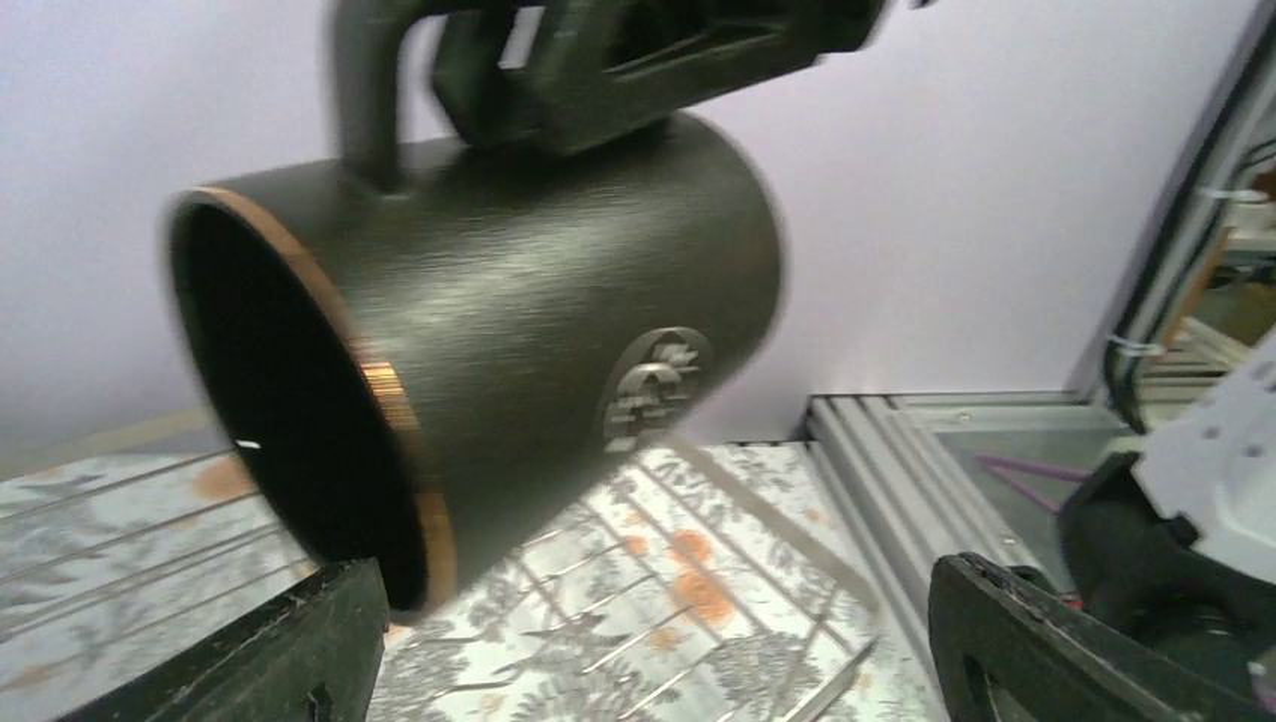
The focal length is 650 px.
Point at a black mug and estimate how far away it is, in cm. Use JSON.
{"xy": [467, 312], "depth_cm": 9.1}
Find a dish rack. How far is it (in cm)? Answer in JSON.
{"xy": [676, 608], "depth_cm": 40.0}
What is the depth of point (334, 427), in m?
0.144
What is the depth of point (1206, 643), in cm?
25.5
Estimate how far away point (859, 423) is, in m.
0.583
